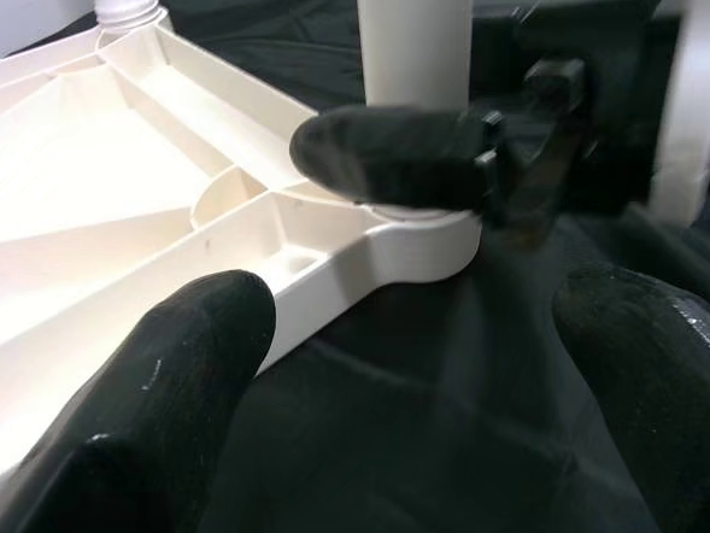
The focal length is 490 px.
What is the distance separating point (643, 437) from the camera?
2.77 inches

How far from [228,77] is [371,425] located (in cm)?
19.7

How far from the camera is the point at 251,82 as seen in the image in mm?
242

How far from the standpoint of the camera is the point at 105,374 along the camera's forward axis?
0.064 meters

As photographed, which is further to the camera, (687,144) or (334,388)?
(334,388)

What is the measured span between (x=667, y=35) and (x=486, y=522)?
0.120 metres

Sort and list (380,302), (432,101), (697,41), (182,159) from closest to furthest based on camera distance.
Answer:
(697,41), (432,101), (380,302), (182,159)

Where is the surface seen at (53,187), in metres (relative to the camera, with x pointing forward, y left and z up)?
(0.250, 0.152, 0.040)

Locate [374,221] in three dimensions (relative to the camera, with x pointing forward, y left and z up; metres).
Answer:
(0.166, -0.007, 0.015)

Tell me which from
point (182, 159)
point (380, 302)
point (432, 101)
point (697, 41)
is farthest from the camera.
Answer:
point (182, 159)

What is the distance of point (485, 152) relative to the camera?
96 millimetres

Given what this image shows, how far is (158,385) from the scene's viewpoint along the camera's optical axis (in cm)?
6.2

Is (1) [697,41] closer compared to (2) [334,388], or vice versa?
(1) [697,41]

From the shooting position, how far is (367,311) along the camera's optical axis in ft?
0.589

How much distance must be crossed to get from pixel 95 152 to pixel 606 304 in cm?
27.2

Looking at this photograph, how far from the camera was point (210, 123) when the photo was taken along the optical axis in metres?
0.259

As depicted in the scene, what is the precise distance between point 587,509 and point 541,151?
9.4 centimetres

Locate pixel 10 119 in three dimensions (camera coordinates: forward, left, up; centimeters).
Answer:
(27.1, 18.9, 8.0)

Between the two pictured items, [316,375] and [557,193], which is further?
[316,375]

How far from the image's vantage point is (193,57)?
0.281 meters

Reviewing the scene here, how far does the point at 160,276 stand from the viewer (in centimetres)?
16.5

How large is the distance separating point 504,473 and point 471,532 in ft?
0.062

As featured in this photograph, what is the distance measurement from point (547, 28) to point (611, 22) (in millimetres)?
13
